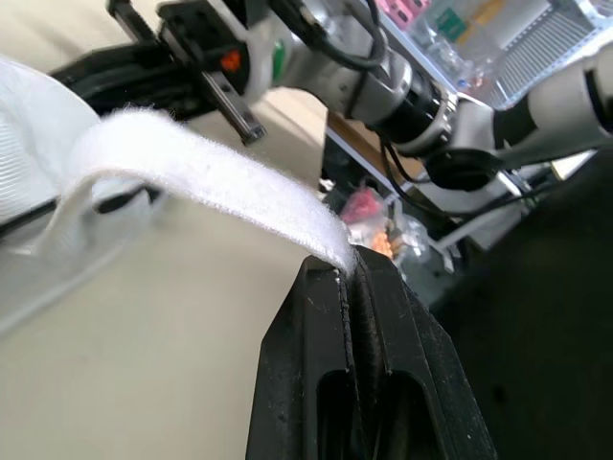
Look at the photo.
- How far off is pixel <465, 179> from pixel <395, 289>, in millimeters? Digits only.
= 277
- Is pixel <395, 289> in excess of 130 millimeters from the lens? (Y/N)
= N.
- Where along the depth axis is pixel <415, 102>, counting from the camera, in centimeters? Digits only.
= 29.1
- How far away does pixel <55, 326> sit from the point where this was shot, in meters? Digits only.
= 0.142
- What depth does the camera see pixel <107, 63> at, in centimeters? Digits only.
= 17.4
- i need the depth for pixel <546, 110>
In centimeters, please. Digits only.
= 26.6
